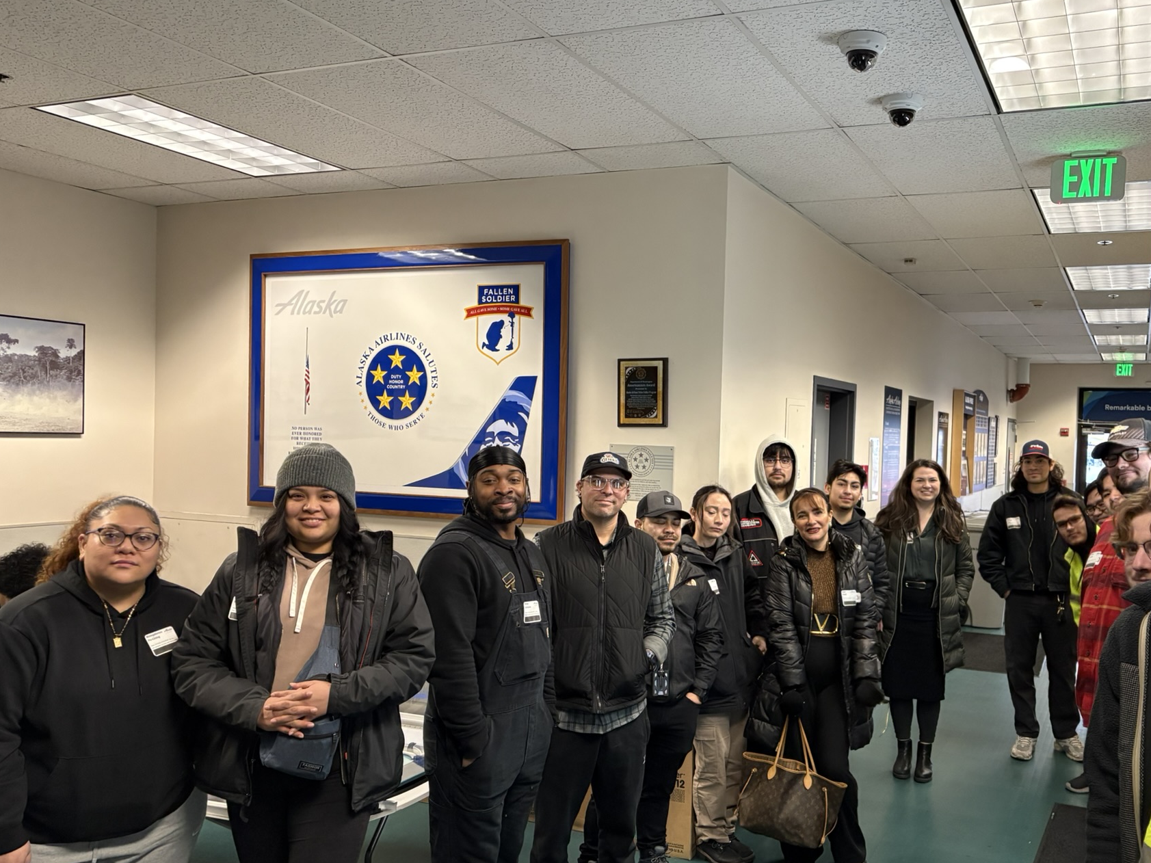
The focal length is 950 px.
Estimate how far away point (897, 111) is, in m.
3.70
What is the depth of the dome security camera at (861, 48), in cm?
311.7
